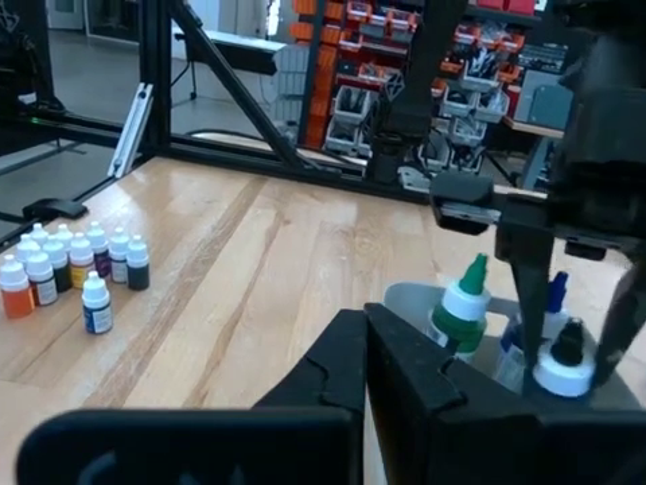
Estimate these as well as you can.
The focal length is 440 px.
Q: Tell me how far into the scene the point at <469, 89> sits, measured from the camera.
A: 2.068 meters
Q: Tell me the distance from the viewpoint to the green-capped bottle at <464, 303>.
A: 0.267 meters
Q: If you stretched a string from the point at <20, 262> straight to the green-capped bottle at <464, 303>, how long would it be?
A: 0.333 meters
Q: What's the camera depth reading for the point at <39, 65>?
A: 0.695 meters
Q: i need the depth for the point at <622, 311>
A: 0.228 meters
